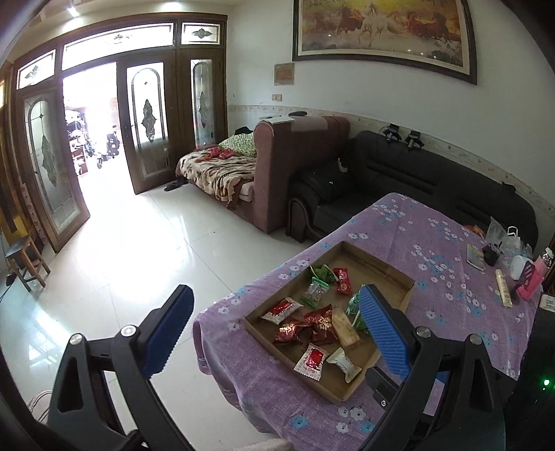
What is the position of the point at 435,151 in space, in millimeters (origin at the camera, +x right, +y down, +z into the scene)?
(1319, -644, 1304)

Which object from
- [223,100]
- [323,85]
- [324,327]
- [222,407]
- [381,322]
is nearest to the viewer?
[381,322]

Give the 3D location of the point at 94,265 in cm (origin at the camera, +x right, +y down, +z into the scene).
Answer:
(-157.0, 31.3, 134.1)

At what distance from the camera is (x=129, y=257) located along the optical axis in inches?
57.79

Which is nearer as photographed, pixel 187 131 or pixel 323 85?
pixel 323 85

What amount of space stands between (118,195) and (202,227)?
169.9cm

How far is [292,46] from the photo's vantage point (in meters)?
1.74

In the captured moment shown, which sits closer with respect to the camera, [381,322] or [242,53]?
[381,322]

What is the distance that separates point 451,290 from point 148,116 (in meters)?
3.17

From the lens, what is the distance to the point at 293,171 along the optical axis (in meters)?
1.54

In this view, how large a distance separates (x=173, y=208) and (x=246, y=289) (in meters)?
2.01

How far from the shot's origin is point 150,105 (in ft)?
6.82

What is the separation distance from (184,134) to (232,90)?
1.00 m

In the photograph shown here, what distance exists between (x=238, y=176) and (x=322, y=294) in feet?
5.07

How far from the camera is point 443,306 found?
0.35 metres

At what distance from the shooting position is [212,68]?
7.786ft

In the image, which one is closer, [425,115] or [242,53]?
[425,115]

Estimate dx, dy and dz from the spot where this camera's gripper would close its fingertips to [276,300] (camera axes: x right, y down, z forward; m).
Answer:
(0.003, 0.091, 0.234)

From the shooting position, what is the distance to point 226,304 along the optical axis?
372 millimetres

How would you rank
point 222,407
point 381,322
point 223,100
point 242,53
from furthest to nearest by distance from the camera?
point 223,100 → point 242,53 → point 222,407 → point 381,322

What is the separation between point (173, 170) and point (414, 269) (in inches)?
119.20

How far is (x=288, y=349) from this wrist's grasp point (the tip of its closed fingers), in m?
0.23

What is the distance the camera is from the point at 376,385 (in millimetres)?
112

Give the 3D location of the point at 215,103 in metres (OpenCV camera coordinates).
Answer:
(-0.899, -1.884, 2.723)

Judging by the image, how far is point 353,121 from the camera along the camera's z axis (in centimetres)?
174.9

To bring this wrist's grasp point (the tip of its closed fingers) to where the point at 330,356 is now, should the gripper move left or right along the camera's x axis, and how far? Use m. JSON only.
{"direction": "right", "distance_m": 0.089}

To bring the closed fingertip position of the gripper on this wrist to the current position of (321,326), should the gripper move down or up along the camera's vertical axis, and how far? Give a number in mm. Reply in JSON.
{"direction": "down", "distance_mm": 119}
